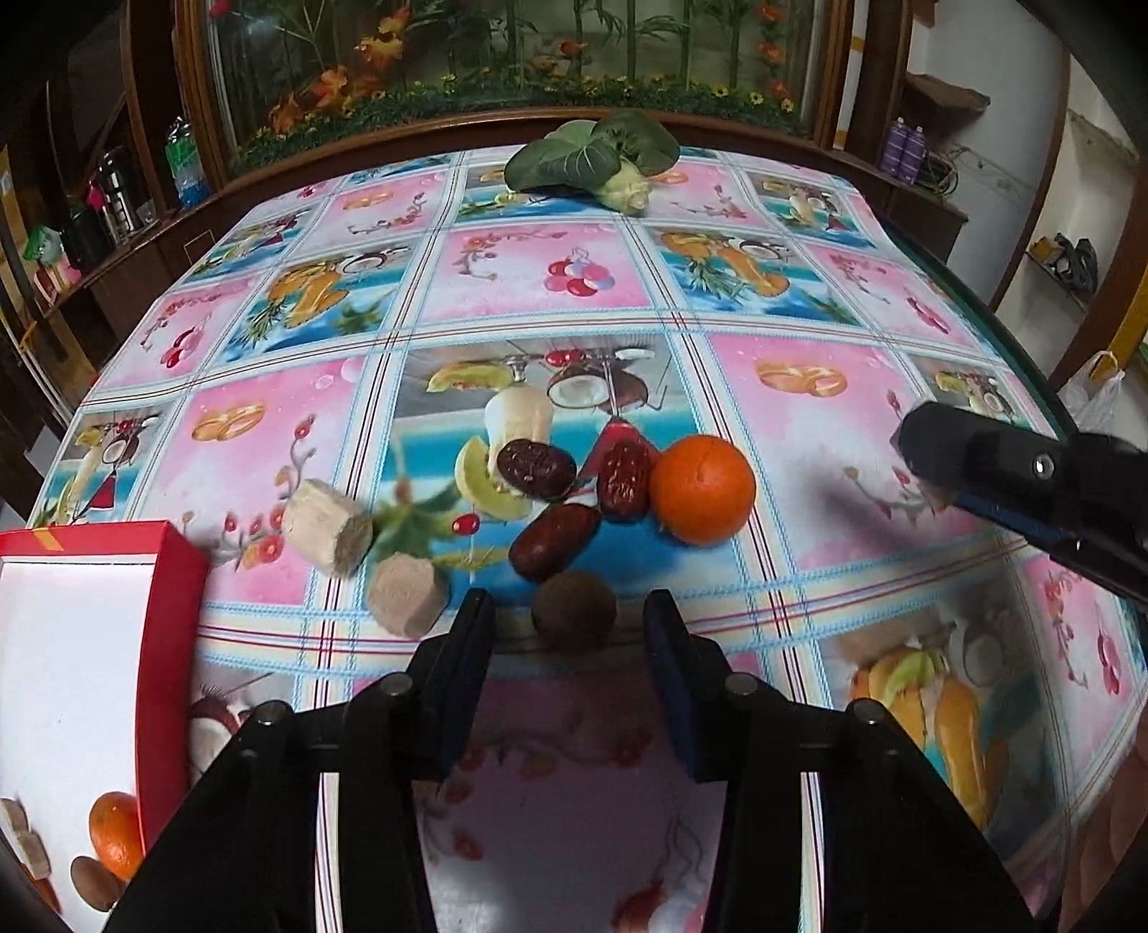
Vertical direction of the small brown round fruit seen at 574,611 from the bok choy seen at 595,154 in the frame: down
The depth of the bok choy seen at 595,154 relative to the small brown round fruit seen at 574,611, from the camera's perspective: farther.
